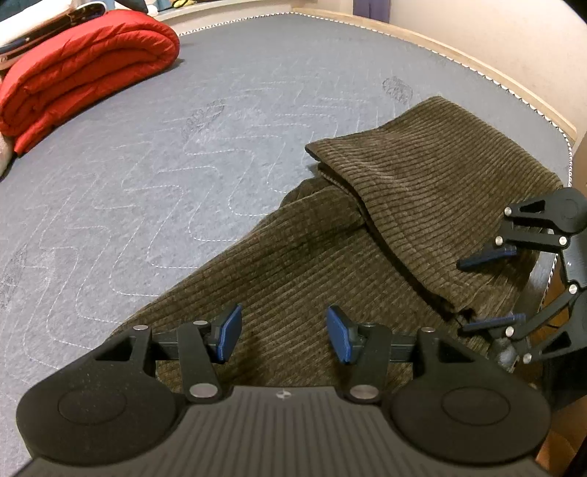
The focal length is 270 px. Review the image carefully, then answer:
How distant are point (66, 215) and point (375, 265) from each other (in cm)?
40.4

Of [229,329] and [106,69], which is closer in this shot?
[229,329]

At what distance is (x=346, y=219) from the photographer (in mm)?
215

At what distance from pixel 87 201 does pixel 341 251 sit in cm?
35.0

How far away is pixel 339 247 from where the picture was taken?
21.3 centimetres

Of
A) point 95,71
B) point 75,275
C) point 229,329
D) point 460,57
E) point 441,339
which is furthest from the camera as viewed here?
point 460,57

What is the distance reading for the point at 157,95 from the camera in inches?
20.14

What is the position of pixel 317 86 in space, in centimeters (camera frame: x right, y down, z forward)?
(6.7, -32.0, 47.4)

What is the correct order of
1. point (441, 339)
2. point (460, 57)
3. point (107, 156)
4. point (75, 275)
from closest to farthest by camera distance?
point (441, 339), point (75, 275), point (107, 156), point (460, 57)

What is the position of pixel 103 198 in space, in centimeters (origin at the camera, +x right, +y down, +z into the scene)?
(-25.2, -6.8, 31.7)

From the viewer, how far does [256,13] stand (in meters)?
1.038

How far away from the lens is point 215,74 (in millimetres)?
551

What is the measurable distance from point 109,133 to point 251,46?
550mm

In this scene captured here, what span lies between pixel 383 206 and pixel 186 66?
722mm

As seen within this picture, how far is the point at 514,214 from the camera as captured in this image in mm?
181

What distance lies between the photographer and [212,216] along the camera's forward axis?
287 mm

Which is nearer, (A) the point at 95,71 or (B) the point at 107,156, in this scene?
(B) the point at 107,156

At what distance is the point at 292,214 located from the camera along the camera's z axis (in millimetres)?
213

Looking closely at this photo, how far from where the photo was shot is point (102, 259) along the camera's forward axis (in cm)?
25.8

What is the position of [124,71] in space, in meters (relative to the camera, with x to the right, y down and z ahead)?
(-0.438, -0.484, 0.538)

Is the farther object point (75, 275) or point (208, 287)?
point (75, 275)

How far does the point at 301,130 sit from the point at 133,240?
0.275 metres

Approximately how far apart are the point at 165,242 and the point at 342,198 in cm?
18.3
